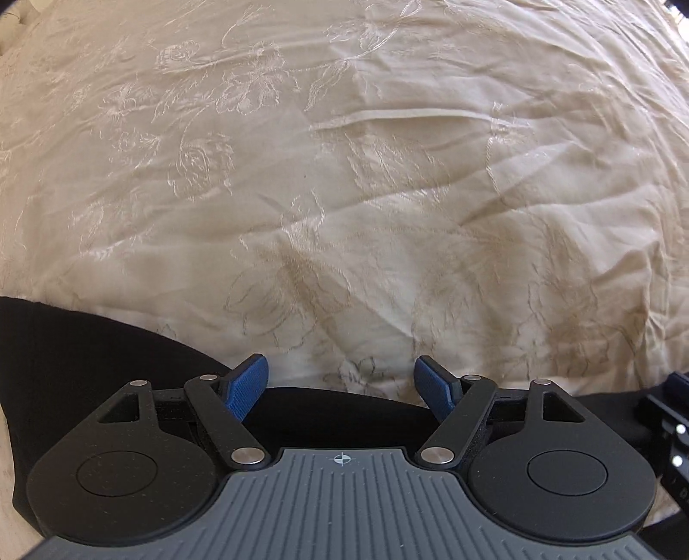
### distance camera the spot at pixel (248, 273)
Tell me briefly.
Around 0.155 m.

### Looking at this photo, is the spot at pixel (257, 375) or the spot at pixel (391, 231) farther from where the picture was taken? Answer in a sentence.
The spot at pixel (391, 231) sits farther back.

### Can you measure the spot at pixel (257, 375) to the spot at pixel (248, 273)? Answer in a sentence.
They're about 0.057 m apart.

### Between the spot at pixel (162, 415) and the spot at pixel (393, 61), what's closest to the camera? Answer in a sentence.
The spot at pixel (162, 415) is closest.

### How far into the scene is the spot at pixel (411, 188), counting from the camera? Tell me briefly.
Around 0.157 m.

